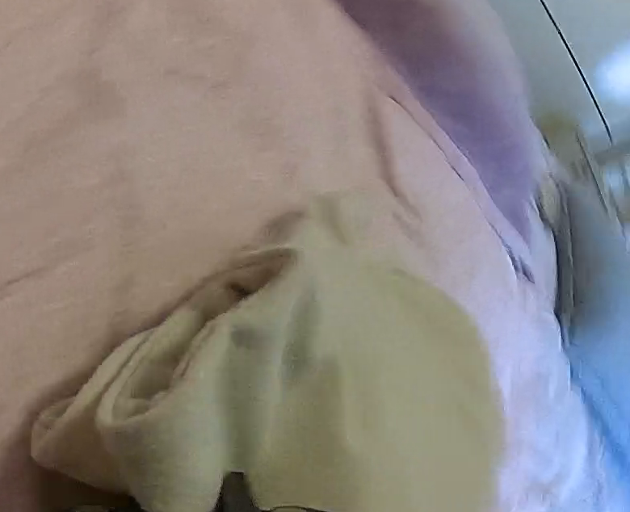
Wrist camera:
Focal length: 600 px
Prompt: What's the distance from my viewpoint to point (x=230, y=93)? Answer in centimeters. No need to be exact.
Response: The estimated depth of point (x=230, y=93) from the camera is 31cm.

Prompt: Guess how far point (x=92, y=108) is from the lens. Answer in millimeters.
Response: The range from the camera to point (x=92, y=108) is 225mm.

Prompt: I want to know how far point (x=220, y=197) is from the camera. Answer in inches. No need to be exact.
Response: The range from the camera to point (x=220, y=197) is 11in.

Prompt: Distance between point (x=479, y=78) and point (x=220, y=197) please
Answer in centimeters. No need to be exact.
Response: Measured in 3D, the distance from point (x=479, y=78) to point (x=220, y=197) is 43cm.

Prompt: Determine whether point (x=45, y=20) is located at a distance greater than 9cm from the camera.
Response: Yes.

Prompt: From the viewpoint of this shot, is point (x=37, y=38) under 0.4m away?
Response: Yes.

